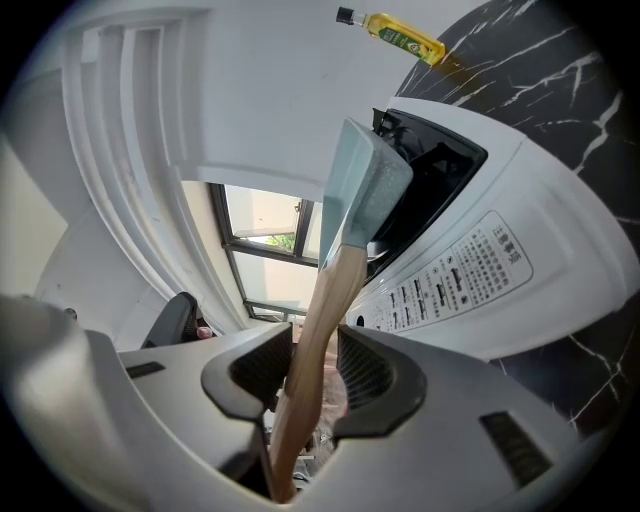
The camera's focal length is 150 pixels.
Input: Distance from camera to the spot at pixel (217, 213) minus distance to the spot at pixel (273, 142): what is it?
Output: 65.5 cm
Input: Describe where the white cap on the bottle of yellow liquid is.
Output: The bottle's cap is black, not white.
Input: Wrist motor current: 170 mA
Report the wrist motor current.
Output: 170 mA
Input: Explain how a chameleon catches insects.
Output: A chameleon catches insects by shooting out its long, sticky tongue.
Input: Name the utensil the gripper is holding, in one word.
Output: Spatula
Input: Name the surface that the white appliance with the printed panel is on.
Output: A black marble-patterned surface
